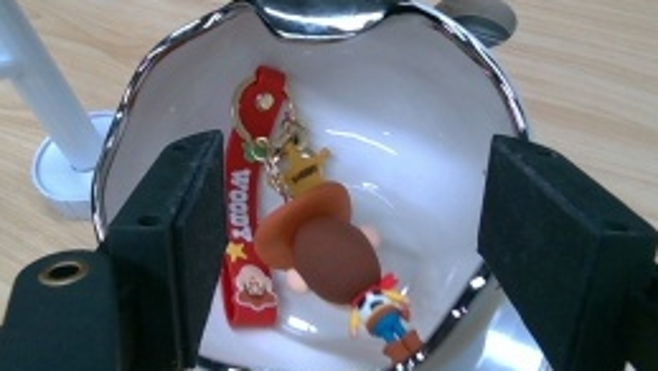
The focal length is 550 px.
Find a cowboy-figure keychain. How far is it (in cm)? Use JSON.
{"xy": [308, 240], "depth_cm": 18.9}
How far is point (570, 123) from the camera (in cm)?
26.9
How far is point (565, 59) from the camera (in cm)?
29.5
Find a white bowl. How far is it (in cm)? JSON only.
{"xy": [405, 100], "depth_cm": 20.7}
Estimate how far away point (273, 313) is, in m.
0.199
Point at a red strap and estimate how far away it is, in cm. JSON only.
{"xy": [252, 301], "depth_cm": 19.9}
